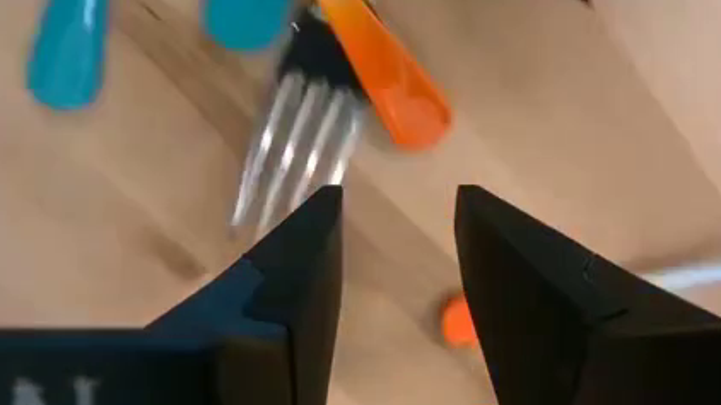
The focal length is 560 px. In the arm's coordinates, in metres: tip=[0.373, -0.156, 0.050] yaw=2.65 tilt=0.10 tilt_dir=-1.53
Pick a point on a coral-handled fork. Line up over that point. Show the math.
Coral-handled fork: pixel (366, 64)
Where the gripper would land: (409, 146)
Error right in the picture ≈ -0.011 m
Error up in the picture ≈ 0.023 m
Picture right, in the arm's axes = (cos(yaw), sin(yaw)) = (cos(2.65), sin(2.65)) = (-0.882, 0.472)
Picture up, in the arm's axes = (-sin(yaw), cos(yaw)) = (-0.472, -0.882)
Move = error right × picture right + error up × picture up = -0.011 × (-0.882, 0.472) + 0.023 × (-0.472, -0.882) = (-0.001, -0.025) m
Goal = tip + move = (0.373, -0.156) + (-0.001, -0.025) = (0.372, -0.181) m
Length of the move = √((-0.001)² + (-0.025)²) = 0.025 m
Lined up before moving (within 0.02 m)? 0.025 ≥ 0.02, so no
